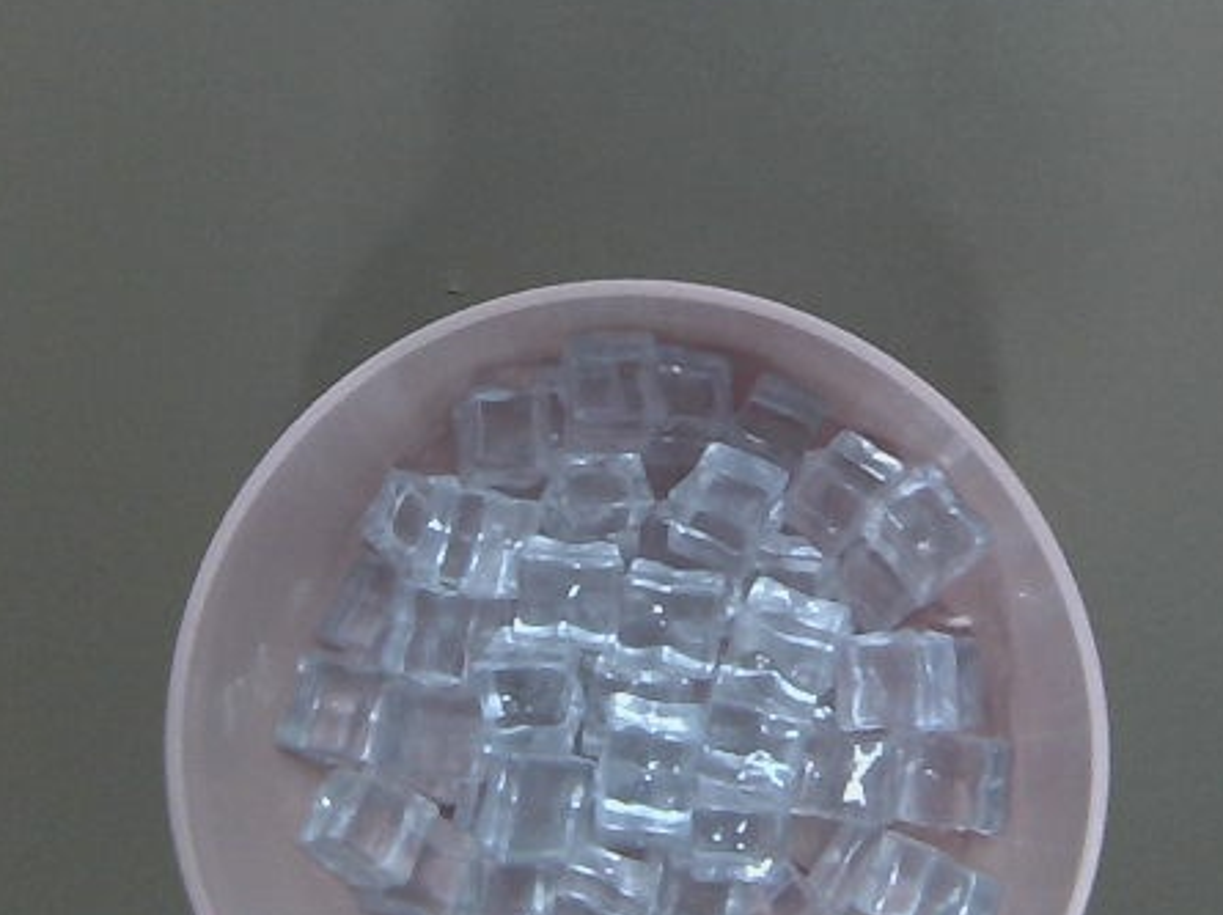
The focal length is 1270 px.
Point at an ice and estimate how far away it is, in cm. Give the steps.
Pixel: (364, 833)
Edges: (310, 806), (416, 854)
Size in pixels = sqrt((416 - 310)^2 + (854 - 806)^2) = 116 px
True size ≈ 2.8 cm
Distance from the camera = focal length * true size / size in pixels = 1270 * 2.8 / 116 = 30.7 cm
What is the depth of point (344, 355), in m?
0.369
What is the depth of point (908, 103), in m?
0.365
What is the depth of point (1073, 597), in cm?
26.2
